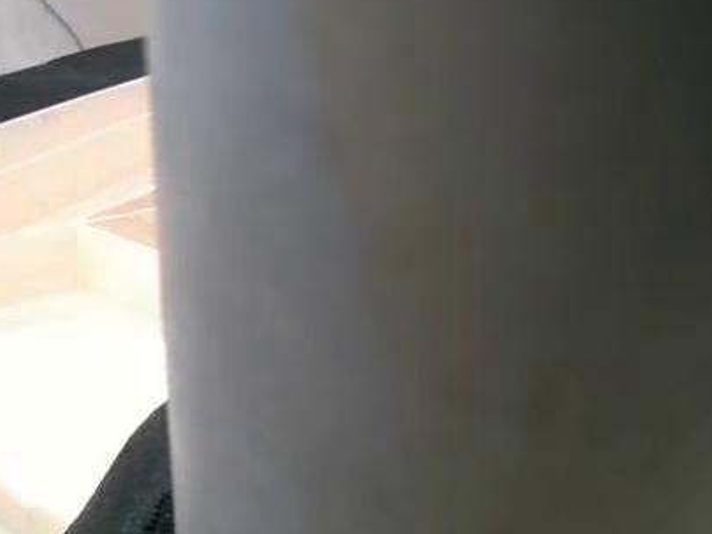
So how far away from us is the point at <273, 476> in this picture? Round it. Say it as you would aloud.
two inches

What is the depth value of the point at <693, 308>? Round it. Say it as you would aloud.
two inches

Where along the depth axis is the point at <521, 345>, counting from the camera? Round it. Say it as you would aloud.
two inches

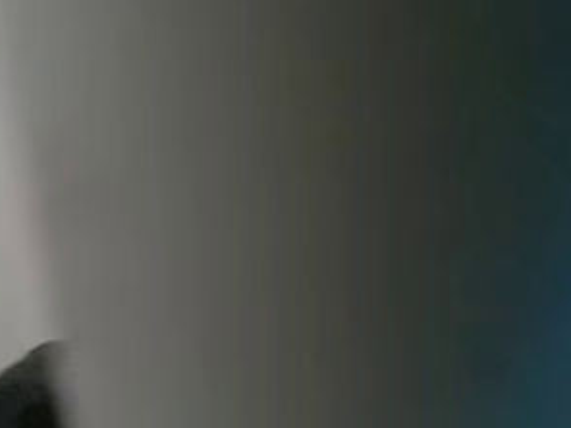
So how far away from us is the point at <564, 267> in this picture? Round it. Say it as you would aloud.
two inches

What is the depth value of the point at <325, 10>? Round it. Say it as you would aloud.
two inches

Where along the depth axis is the point at <170, 363>, counting from the camera? Round it. Say it as you would aloud.
three inches

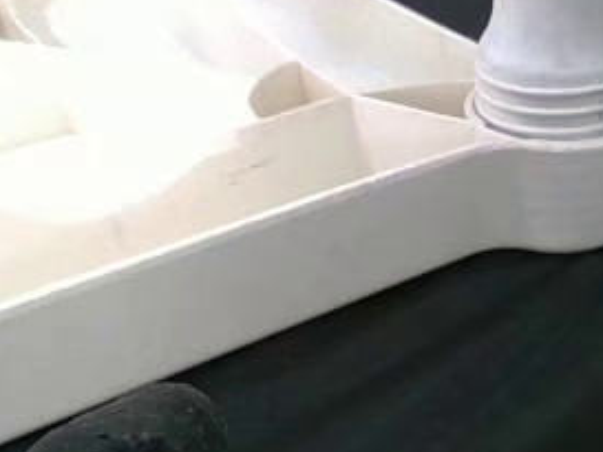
So how far away from us is the point at <427, 329> in this picture? Round it. Say it as you would aloud.
eleven inches

What is the depth value of the point at <551, 181>? Round it. Say it as you would aloud.
eleven inches

Where along the depth axis is the point at <184, 422>, counting from the camera? Round it. Say it as you would aloud.
four inches

